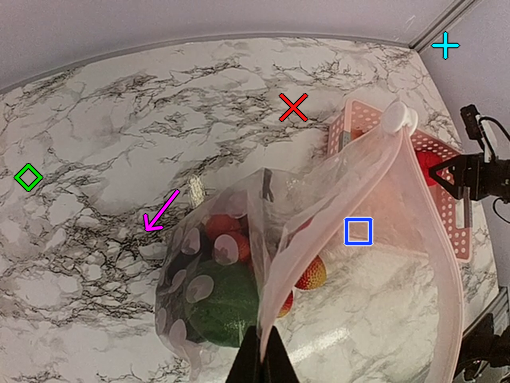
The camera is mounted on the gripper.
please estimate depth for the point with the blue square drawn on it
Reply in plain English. In this image, the depth of the point with the blue square drawn on it is roughly 39.6 cm.
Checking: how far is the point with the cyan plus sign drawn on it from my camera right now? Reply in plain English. From the viewpoint of this photo, the point with the cyan plus sign drawn on it is 52.9 cm away.
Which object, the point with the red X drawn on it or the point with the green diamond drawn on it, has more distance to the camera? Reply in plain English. As for the point with the red X drawn on it and the point with the green diamond drawn on it, the farther away is the point with the red X drawn on it.
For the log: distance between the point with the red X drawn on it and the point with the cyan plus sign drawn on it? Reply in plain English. The estimated distance from the point with the cyan plus sign drawn on it to the point with the red X drawn on it is 52.3 cm.
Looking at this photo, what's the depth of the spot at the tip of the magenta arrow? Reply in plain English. The spot at the tip of the magenta arrow is at a depth of 33.1 cm.
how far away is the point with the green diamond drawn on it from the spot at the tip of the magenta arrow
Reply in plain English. Going straight from the spot at the tip of the magenta arrow to the point with the green diamond drawn on it covers 21.3 cm.
